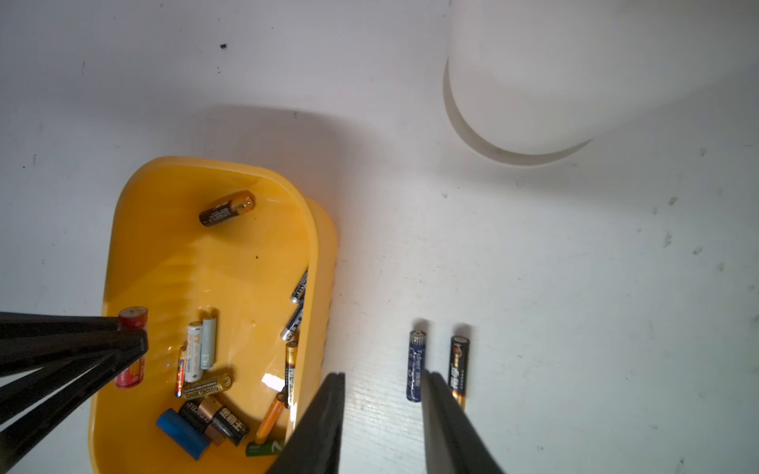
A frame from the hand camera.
sideways and vertical correction to aim the gripper at the blue battery located at (172, 423)? No need to be exact.
Just 0.18 meters to the left and 0.15 meters down.
Teleop here — fingers closer to the grey-blue cylindrical battery located at (417, 338) or the shallow yellow plastic storage box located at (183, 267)?
That's the grey-blue cylindrical battery.
How far ahead along the tool axis is the black-and-gold battery located at (459, 343) from the TCP? No need to be exact.
I'd say 0.08 meters.
Where does the black-and-gold battery located at (459, 343) sit laterally compared with the fingertips? No need to be exact.
Roughly 0.06 meters to the right for the black-and-gold battery located at (459, 343).
